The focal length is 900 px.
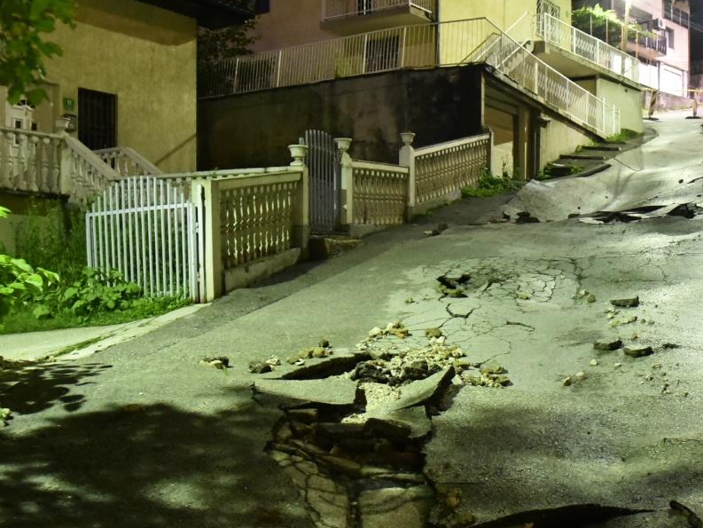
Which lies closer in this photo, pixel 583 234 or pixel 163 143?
pixel 583 234

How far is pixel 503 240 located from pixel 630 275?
8.69ft

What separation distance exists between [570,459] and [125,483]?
2.49m

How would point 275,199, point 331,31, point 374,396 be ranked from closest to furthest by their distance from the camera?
point 374,396 → point 275,199 → point 331,31

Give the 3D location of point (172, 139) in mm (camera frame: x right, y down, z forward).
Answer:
(-3667, -2570, 19809)

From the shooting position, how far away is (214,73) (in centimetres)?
2552

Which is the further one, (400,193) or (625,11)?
(625,11)

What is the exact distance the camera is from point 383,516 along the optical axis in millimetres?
4639

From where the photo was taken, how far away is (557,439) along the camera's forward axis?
18.1 ft

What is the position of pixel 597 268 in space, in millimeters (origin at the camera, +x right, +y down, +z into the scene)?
(2934, 43, 10429)

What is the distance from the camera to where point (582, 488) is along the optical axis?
185 inches

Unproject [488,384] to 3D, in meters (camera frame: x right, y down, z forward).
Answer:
(1.05, 0.92, 6.77)

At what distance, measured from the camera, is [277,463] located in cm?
518

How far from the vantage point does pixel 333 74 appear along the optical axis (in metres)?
24.4

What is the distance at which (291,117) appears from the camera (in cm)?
2332

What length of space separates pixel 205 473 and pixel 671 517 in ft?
8.23

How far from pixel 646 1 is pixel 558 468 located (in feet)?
150

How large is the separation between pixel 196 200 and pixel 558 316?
4.76 meters

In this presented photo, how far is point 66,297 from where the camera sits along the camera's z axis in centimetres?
1167

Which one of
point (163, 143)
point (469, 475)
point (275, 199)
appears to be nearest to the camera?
point (469, 475)

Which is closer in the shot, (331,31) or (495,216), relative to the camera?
(495,216)

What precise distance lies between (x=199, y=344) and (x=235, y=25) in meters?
14.1

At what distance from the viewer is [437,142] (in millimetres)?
21079
